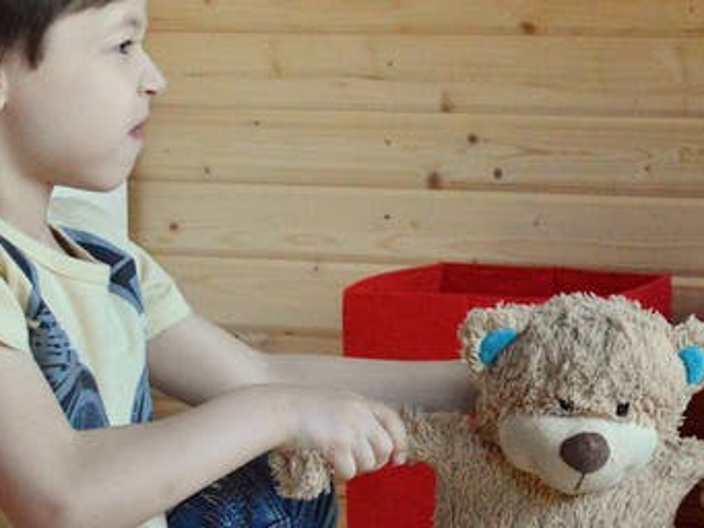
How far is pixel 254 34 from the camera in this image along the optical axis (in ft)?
9.29

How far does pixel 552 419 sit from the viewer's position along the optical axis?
1312 millimetres

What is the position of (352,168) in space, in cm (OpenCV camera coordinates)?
(0, -13, 280)

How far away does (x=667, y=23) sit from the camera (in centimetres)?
260

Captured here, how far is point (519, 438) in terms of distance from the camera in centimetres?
133

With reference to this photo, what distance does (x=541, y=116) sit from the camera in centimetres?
267

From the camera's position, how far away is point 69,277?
52.3 inches

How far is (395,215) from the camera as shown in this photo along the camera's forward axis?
2.78 metres

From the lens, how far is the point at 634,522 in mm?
1369

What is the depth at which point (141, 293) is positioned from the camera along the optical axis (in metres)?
1.46

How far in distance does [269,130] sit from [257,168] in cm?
5

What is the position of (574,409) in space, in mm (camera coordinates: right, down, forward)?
(142, 93, 1320)

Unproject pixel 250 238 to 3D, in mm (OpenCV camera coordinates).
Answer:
(-136, -35, 2866)
